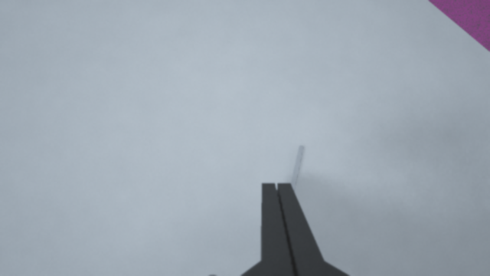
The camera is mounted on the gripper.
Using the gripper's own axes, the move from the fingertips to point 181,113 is 5 cm left, 4 cm up and 4 cm forward.
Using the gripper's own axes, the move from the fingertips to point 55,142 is 11 cm left, 3 cm up and 1 cm forward.
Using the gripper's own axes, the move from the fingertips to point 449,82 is 16 cm right, 5 cm up and 12 cm forward.
